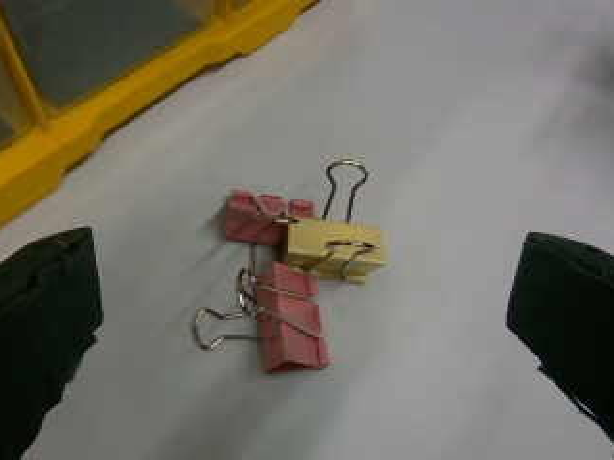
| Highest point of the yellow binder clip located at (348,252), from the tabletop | 2.8 centimeters. |
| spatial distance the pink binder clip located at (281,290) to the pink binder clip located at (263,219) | 3.4 centimeters. |
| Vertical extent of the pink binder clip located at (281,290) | 2.0 centimeters. |
